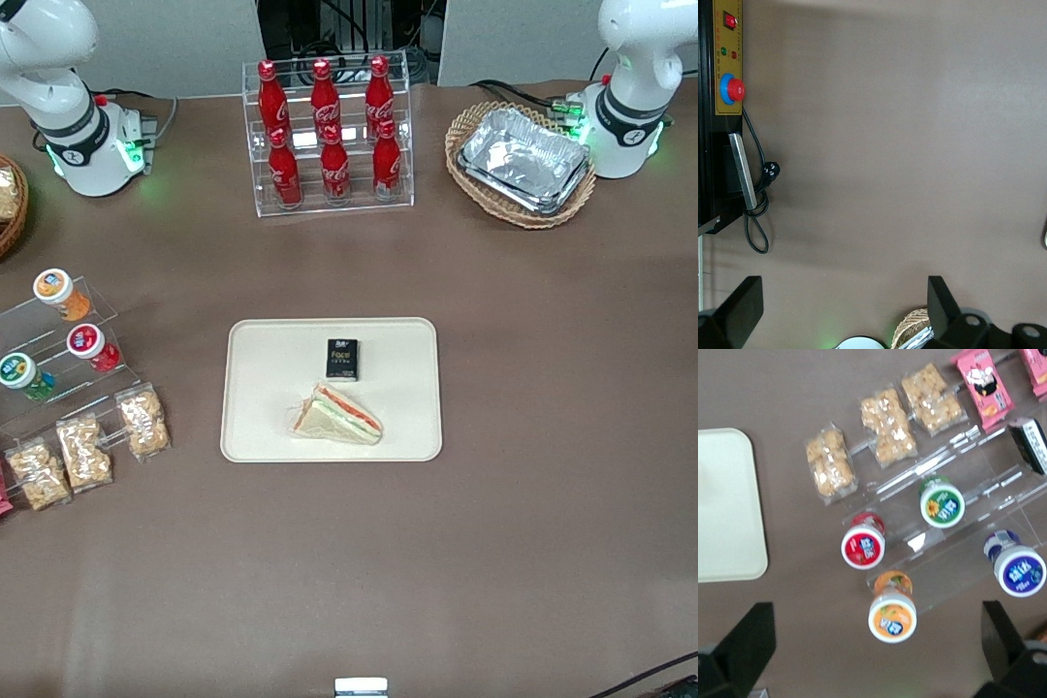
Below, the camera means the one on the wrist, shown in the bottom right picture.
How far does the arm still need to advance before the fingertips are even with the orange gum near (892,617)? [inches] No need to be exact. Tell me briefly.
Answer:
Close to 9 in.
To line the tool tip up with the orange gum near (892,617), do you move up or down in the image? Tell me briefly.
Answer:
Needs to go down.
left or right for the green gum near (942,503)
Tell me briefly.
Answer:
Pretty sure it's right.
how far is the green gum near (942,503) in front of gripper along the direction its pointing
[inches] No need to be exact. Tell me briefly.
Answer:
11 in forward.
